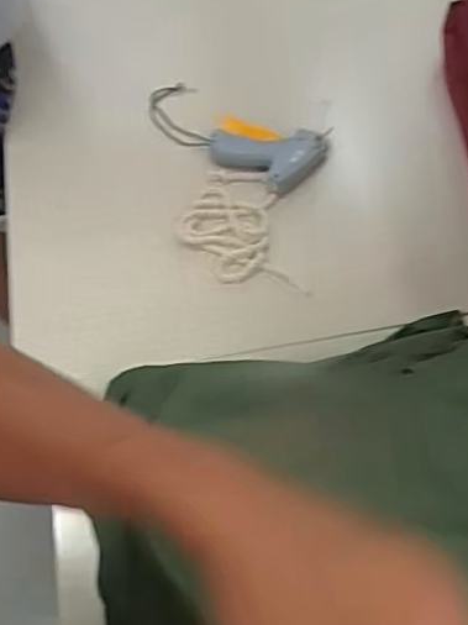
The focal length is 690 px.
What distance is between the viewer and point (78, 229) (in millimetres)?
778

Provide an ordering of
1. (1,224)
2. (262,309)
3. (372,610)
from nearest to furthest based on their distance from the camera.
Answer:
1. (372,610)
2. (262,309)
3. (1,224)

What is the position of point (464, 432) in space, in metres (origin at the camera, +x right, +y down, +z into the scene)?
(0.164, 0.085, 0.486)

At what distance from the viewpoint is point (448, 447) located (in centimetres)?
48.0

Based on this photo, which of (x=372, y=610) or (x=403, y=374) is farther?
(x=403, y=374)

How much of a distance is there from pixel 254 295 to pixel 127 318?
0.484ft

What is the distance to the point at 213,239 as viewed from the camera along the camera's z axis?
716 millimetres

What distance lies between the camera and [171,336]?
0.745 meters

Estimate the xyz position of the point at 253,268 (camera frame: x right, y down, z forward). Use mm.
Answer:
(20, -43, 689)

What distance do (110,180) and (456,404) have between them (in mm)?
453

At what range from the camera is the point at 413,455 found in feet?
1.555

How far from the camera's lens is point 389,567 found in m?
0.239

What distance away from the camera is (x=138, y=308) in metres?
0.737

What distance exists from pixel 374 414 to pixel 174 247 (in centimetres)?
31.2

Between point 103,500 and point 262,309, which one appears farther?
point 262,309

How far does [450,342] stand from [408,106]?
1.041 metres

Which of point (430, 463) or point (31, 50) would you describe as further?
point (31, 50)

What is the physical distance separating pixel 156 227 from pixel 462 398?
37.0 centimetres

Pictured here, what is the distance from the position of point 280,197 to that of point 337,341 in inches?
7.23

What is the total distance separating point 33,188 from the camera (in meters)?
0.804

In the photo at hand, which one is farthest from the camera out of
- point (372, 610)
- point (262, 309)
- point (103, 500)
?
point (262, 309)

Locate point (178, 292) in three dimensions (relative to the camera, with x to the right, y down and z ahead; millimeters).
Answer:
(-57, -21, 715)

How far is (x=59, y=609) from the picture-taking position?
71.5cm
